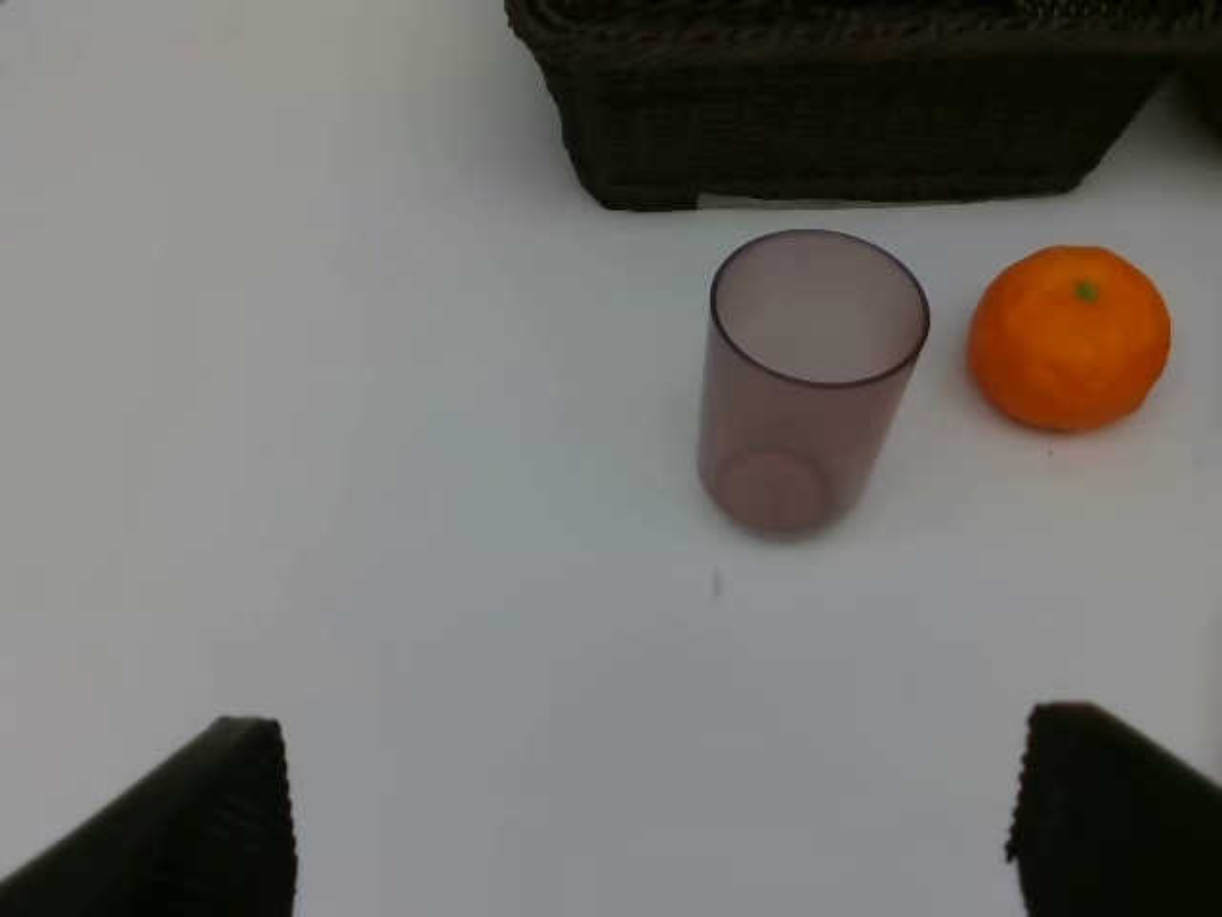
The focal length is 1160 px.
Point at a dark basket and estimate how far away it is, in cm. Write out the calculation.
Position in the image: (841, 134)
Endpoints: (556, 106), (1142, 106)
Span in the image = 1142 - 556 = 586 px
True span: about 24.0 cm
Depth = focal length * true span / span in the image = 1160 * 24.0 / 586 = 47.5 cm
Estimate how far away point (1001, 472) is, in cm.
44.8
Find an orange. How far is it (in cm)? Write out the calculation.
Position in the image: (1070, 339)
Endpoints: (1069, 245), (1069, 432)
Span in the image = 432 - 245 = 187 px
True span: about 7.4 cm
Depth = focal length * true span / span in the image = 1160 * 7.4 / 187 = 45.9 cm
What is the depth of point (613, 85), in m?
0.464
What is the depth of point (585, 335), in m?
0.488
